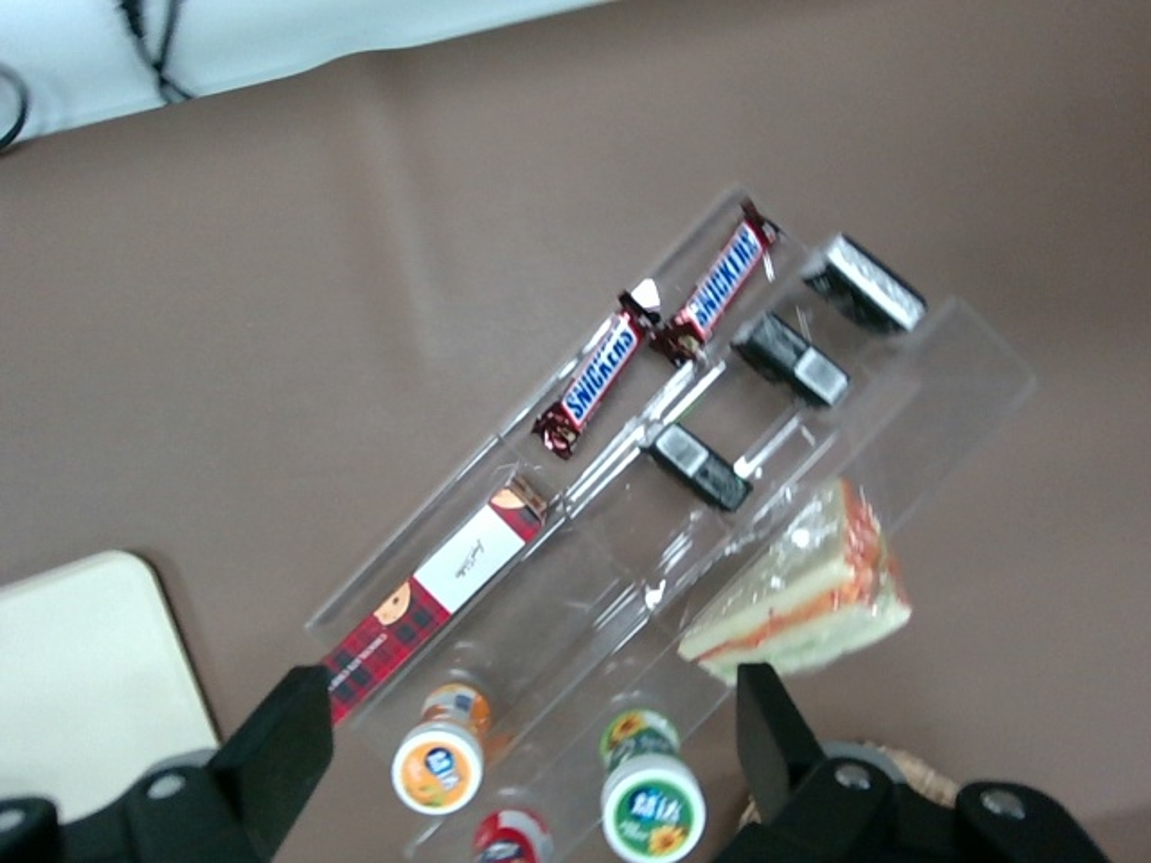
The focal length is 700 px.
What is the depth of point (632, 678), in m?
0.597
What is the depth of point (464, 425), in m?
0.595
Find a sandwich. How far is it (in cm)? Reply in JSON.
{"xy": [820, 594], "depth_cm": 36.1}
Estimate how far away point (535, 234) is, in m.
0.590
